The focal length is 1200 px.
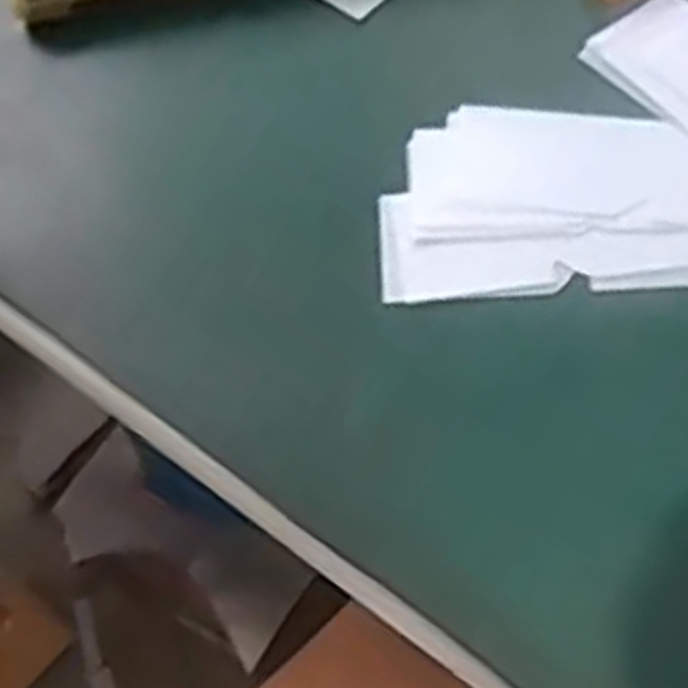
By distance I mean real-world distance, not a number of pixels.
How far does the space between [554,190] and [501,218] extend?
22 millimetres

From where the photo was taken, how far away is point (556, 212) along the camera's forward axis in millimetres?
415

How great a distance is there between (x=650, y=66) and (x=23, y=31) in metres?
0.242

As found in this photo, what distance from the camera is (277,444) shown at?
39.1 cm

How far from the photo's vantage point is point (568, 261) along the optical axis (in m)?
0.407

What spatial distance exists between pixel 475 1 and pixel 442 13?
14mm

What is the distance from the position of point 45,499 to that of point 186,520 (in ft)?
0.451

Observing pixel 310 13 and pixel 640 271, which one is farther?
pixel 310 13

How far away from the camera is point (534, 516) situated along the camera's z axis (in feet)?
1.251

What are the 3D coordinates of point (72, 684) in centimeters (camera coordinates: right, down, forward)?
(-23.3, 29.3, 102.8)

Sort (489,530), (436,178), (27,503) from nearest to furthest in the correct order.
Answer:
(489,530)
(436,178)
(27,503)

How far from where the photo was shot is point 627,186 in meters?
0.417

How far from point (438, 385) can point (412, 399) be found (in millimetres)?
10

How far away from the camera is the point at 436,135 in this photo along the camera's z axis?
1.427 feet

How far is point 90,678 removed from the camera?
1.040 meters

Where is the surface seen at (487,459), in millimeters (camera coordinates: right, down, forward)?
(47, 38, 389)

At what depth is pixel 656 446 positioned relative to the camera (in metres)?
0.381

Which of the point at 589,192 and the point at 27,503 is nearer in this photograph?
the point at 589,192

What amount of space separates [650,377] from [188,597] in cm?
74.7

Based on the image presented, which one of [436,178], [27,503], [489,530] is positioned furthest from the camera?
[27,503]

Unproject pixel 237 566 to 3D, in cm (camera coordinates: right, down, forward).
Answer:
(-9.4, 19.7, 105.6)

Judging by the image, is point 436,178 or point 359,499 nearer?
point 359,499

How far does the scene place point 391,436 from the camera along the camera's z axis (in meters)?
0.393
